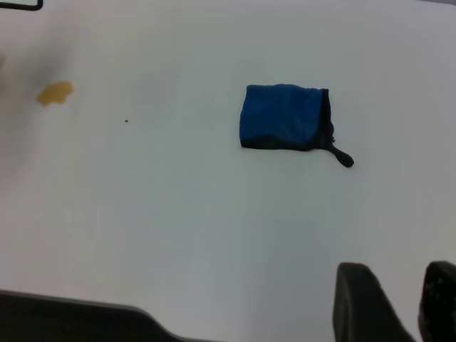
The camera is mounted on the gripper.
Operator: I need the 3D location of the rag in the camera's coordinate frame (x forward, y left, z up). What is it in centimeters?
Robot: [58.6, -8.3, 7.7]
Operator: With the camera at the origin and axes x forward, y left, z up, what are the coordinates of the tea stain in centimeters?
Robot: [62.1, 24.1, 11.5]
